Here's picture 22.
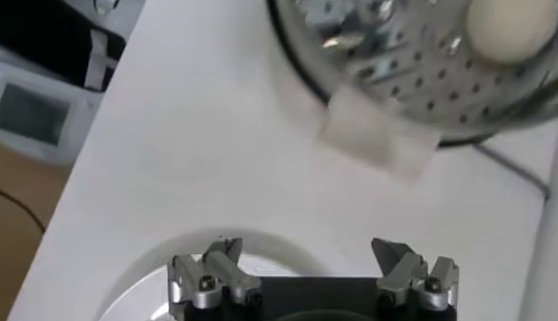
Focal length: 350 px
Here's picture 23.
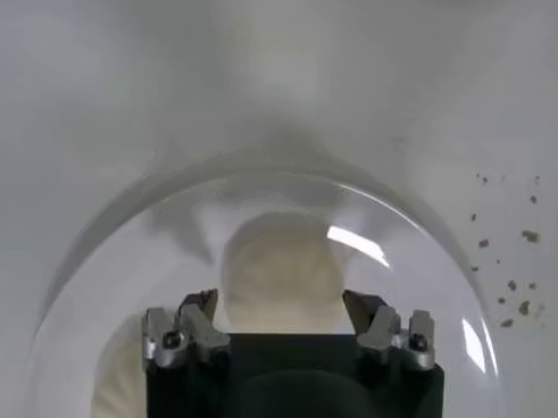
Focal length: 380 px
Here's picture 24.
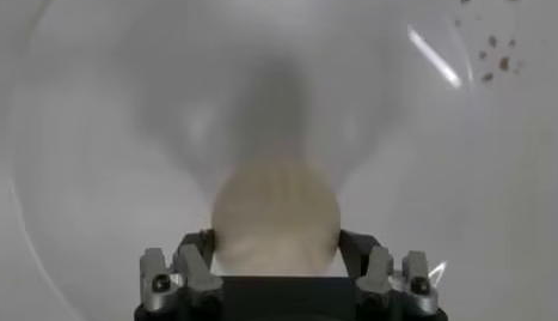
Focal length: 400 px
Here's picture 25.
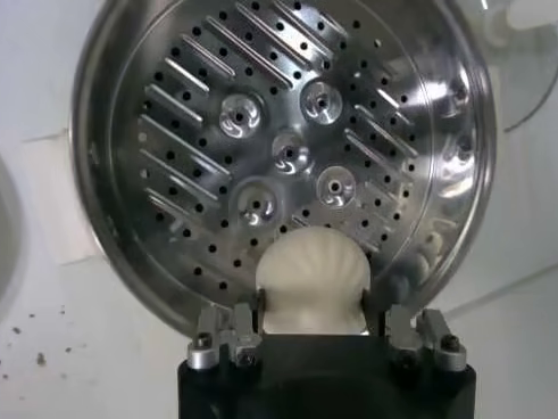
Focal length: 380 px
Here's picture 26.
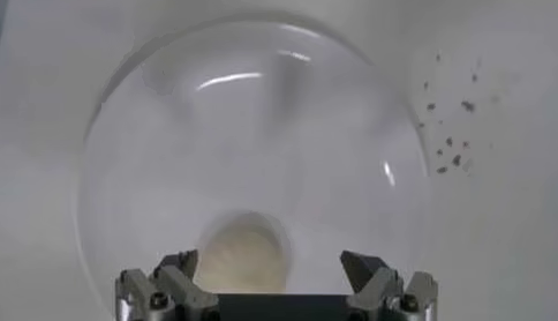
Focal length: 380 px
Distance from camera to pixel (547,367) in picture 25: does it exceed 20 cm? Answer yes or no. Yes
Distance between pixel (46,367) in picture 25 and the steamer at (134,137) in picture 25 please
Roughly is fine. About 32 cm
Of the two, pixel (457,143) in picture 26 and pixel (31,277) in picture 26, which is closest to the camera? Pixel (31,277) in picture 26
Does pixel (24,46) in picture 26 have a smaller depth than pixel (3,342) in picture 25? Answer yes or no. Yes
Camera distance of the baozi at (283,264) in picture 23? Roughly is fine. About 25 cm
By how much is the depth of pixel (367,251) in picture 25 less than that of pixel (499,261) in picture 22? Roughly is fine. 9 cm
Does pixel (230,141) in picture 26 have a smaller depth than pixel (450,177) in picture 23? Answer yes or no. No
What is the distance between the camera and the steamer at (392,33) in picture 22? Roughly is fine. About 31 cm
